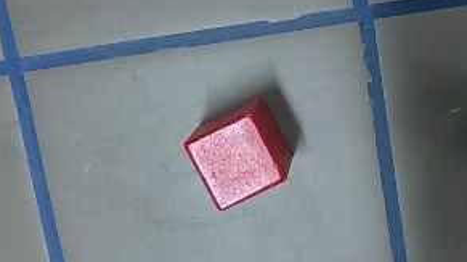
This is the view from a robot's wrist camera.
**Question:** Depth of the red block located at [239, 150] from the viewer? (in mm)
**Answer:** roughly 461 mm

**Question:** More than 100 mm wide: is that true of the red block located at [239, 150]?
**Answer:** no

